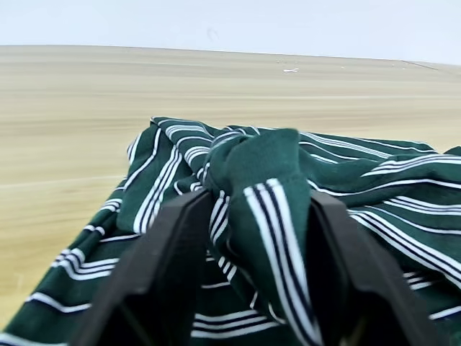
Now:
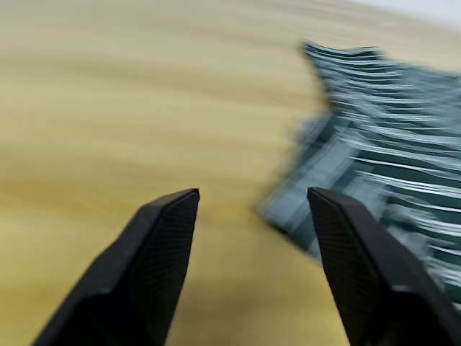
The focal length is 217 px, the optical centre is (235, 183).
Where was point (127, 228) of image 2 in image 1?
on the gripper
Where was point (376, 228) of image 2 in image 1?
on the gripper
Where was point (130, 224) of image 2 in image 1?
on the gripper
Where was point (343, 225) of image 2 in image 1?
on the gripper
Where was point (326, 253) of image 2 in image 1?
on the gripper
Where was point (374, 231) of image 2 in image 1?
on the gripper
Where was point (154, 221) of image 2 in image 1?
on the gripper
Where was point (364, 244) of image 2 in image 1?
on the gripper
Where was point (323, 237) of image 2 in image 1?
on the gripper
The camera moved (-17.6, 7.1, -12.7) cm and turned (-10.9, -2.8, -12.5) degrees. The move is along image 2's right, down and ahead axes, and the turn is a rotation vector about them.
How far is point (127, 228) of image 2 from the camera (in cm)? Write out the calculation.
In image 1: it moves with the camera, so can't triangulate
Depth by eye: about 6.2 cm
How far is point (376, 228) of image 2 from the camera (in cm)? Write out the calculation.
In image 1: it moves with the camera, so can't triangulate
Depth by eye: about 6.1 cm
